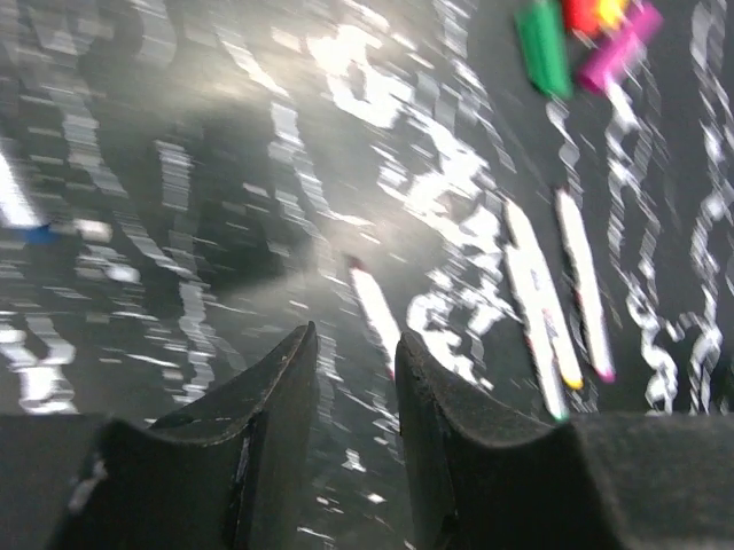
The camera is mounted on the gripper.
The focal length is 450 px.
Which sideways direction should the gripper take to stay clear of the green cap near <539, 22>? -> Left.
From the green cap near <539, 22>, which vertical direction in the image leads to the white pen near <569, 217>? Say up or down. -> Down.
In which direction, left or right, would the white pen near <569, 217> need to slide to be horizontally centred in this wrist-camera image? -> Left.
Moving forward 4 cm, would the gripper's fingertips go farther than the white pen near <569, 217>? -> No.
